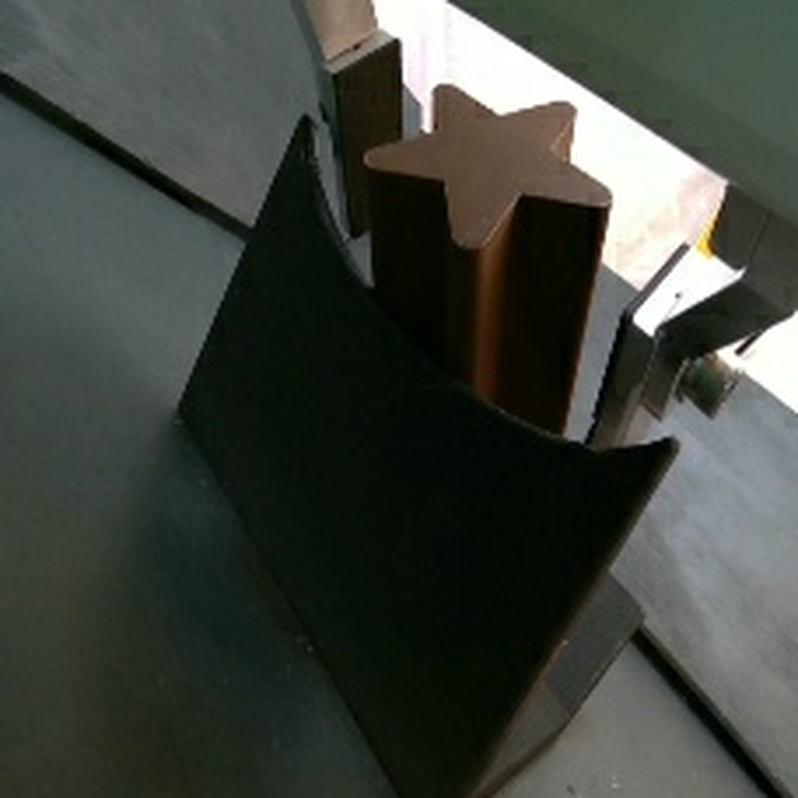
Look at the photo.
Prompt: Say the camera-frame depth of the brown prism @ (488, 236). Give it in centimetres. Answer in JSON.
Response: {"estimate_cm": 10.1}

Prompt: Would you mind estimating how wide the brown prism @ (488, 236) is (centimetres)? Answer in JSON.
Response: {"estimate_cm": 4.7}

